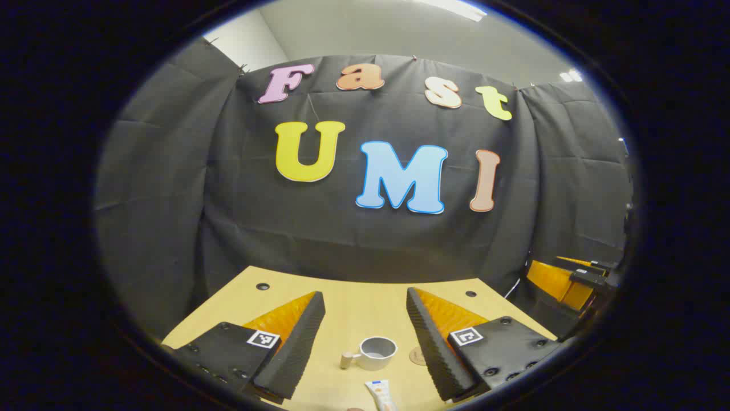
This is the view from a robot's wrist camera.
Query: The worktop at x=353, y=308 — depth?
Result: 21.0 inches
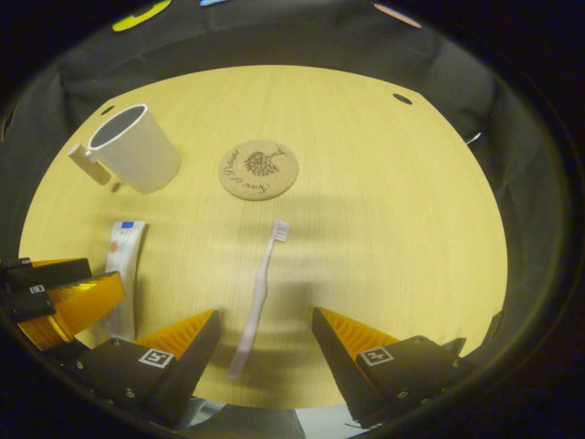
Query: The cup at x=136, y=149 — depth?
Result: 5.7 inches
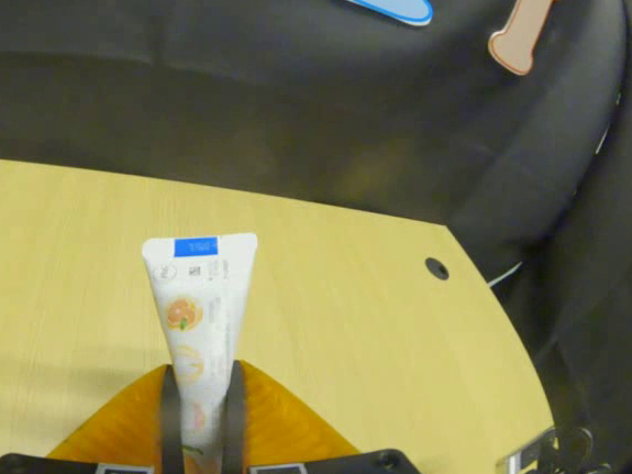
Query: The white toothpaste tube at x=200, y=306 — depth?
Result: 4.5 inches
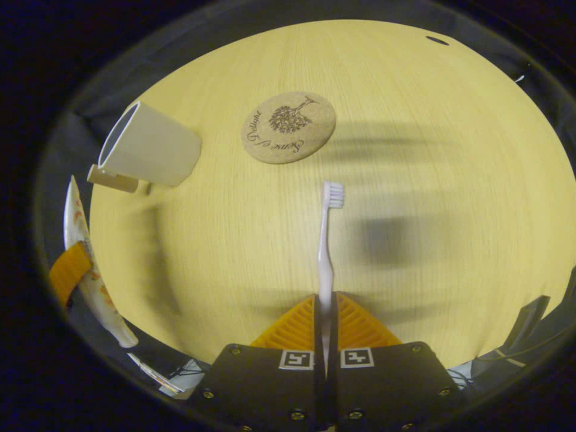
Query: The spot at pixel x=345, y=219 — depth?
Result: 5.8 inches
